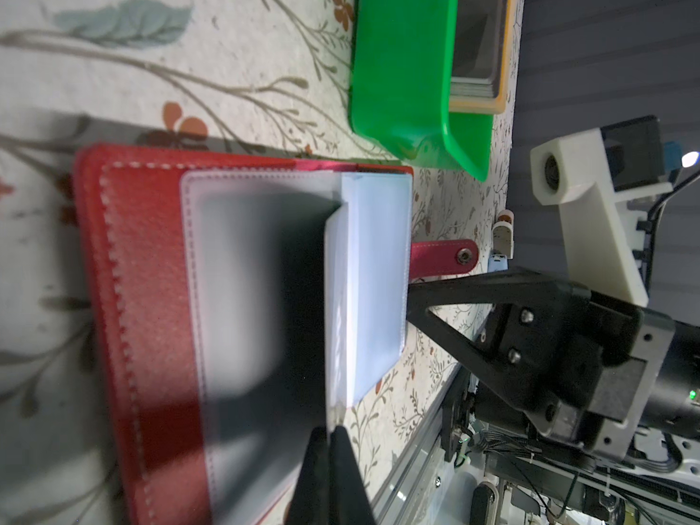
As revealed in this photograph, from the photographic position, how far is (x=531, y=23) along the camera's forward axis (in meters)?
0.591

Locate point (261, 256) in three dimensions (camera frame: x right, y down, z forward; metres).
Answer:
(-0.024, -0.002, 0.083)

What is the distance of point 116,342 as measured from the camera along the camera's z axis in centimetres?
5.5

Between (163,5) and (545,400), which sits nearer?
(163,5)

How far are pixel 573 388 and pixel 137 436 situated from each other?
182mm

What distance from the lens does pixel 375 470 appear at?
0.640 ft

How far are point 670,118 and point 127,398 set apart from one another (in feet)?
2.405

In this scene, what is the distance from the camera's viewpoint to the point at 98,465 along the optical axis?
0.205 feet

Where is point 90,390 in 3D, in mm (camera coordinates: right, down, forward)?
(-52, 24, 60)

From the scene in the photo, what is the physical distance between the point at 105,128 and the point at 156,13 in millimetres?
26

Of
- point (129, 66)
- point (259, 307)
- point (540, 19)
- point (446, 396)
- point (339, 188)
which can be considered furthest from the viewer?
point (540, 19)

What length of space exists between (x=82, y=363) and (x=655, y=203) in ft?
0.790

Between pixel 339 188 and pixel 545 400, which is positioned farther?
pixel 545 400

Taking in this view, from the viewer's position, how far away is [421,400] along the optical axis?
26.6cm

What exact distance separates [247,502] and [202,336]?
0.169 feet

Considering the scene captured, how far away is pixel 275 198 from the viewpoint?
8.6cm

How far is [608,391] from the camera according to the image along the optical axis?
0.149 metres

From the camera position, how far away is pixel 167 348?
0.207 feet

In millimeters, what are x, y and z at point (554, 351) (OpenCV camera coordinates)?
(103, 42, 170)

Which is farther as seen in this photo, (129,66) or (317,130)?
(317,130)

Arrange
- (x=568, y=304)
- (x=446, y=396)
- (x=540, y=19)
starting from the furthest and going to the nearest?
(x=540, y=19), (x=446, y=396), (x=568, y=304)

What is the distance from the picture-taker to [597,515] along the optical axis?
0.628 metres

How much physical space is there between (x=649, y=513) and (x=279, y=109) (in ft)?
2.785
